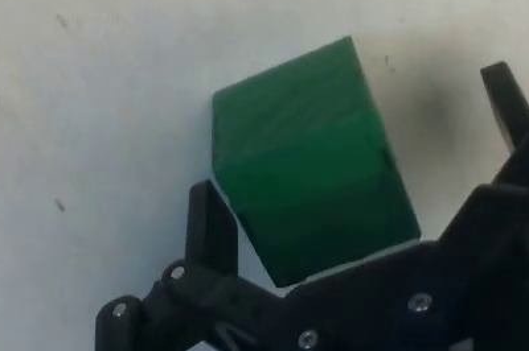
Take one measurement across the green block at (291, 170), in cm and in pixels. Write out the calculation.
Real size ≈ 4.8 cm
Opposite edges: (227, 195), (385, 136)
Apparent size = √((385 − 227)² + (195 − 136)²) = 169 px
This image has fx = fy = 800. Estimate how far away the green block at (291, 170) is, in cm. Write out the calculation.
Depth = focal length × real size / apparent size = 800 × 4.8 / 169 = 22.7 cm
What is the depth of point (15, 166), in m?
0.282
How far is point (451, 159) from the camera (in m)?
0.285
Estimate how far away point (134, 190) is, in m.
0.289
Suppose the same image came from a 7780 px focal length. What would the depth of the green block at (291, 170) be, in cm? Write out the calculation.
Depth = focal length × real size / apparent size = 7780 × 4.8 / 169 = 221.0 cm
